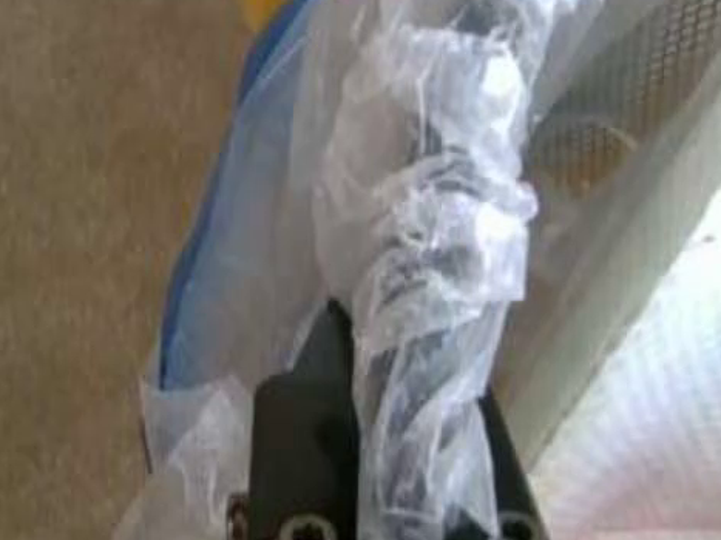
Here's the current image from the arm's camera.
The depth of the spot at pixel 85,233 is 21.8 in.
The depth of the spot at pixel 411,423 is 4.2 in.
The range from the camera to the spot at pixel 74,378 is 19.5 in.
